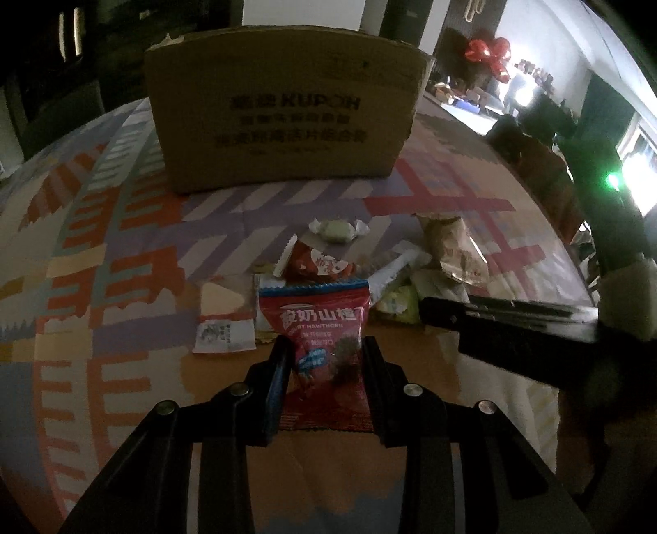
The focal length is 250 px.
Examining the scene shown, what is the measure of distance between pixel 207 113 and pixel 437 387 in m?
0.268

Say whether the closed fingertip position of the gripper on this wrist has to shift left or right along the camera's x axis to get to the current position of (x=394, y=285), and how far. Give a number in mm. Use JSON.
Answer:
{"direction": "right", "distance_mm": 50}

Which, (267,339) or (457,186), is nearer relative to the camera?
(267,339)

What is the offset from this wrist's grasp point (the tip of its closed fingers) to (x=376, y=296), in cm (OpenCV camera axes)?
(3.3, -2.4, 2.8)

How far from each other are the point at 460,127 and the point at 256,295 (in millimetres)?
560

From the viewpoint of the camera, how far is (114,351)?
5.25 inches

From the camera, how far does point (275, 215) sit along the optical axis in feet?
0.703

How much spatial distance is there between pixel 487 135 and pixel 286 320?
2.460 ft

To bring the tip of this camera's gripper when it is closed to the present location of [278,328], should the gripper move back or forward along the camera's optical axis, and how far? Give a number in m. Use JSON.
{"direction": "back", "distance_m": 0.021}

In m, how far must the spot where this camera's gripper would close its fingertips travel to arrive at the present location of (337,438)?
0.064

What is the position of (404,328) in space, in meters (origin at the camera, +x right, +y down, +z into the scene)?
(0.058, 0.036, 0.177)

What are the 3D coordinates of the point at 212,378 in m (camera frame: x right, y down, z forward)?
(-0.073, 0.063, 0.141)

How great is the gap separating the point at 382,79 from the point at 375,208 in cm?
12.5

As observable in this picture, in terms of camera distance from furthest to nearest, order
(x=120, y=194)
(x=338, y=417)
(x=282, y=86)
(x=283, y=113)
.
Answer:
(x=120, y=194), (x=283, y=113), (x=282, y=86), (x=338, y=417)

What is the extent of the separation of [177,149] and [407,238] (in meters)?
0.220

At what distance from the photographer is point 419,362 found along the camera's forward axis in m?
0.166

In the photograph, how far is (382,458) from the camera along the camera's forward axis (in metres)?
0.130

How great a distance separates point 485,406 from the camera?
0.061m

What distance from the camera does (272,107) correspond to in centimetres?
16.0

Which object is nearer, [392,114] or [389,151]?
[392,114]

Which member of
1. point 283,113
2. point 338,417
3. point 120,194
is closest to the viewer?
point 338,417

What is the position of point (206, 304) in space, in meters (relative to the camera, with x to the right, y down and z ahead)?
(-0.081, 0.017, 0.157)

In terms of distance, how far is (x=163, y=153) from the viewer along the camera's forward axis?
0.163 metres

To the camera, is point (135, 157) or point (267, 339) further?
point (135, 157)

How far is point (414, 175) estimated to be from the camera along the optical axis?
28.1 centimetres

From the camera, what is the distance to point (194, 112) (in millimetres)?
142

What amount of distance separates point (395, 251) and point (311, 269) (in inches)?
2.84
